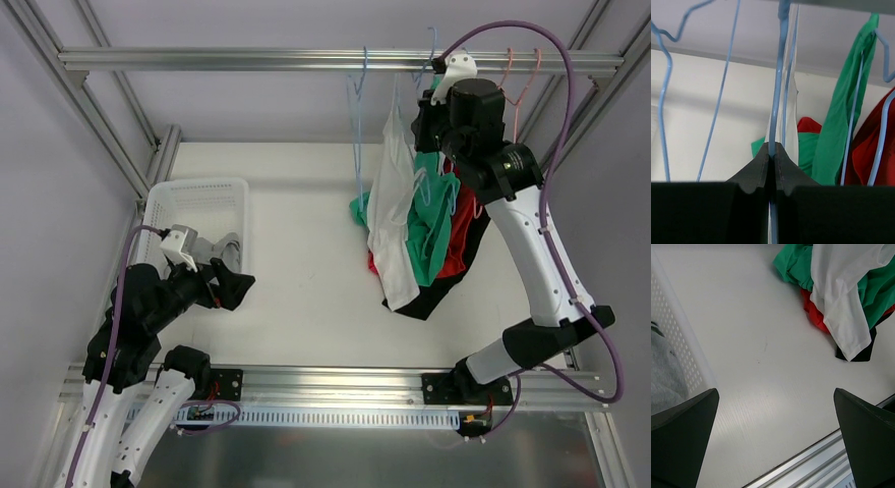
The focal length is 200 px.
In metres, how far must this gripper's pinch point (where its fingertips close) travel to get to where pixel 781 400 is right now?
0.274

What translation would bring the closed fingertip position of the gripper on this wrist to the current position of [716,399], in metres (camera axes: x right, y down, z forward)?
(-0.044, 0.006, 0.001)

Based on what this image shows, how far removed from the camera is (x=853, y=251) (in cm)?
42.9

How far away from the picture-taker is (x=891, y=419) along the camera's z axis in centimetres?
8.5

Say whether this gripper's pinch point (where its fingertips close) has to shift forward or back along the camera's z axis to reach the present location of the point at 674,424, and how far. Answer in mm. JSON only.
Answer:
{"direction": "back", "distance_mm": 61}

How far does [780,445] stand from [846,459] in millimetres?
159

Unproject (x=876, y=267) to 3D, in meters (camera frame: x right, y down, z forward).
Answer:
(0.211, -0.200, 0.399)

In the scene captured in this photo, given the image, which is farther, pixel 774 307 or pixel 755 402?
pixel 774 307

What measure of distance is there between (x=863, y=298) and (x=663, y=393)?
48.8 cm

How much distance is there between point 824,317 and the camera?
19.04 inches

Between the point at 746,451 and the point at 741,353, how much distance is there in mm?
193

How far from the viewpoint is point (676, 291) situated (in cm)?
40.9

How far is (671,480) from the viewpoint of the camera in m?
0.086

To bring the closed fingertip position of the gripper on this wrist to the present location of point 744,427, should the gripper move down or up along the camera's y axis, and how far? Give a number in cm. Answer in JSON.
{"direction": "down", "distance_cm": 9.5}

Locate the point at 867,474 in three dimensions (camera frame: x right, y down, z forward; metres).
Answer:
(0.046, 0.052, 0.093)

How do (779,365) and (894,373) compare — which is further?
(894,373)

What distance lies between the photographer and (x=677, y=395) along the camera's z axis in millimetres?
289

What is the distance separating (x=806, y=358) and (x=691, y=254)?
13.77 inches

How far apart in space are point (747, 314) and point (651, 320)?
0.651 feet

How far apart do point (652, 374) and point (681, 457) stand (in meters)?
0.232

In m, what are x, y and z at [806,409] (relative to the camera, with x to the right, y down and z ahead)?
(0.073, 0.095, 0.433)

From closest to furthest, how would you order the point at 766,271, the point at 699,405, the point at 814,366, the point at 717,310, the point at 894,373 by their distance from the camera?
the point at 699,405 → the point at 717,310 → the point at 814,366 → the point at 766,271 → the point at 894,373

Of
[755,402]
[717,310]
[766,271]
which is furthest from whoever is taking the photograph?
[766,271]

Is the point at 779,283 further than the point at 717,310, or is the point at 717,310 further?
the point at 779,283

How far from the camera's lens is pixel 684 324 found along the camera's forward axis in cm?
28.7

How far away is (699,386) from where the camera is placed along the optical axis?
0.294 meters

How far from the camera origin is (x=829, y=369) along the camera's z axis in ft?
1.612
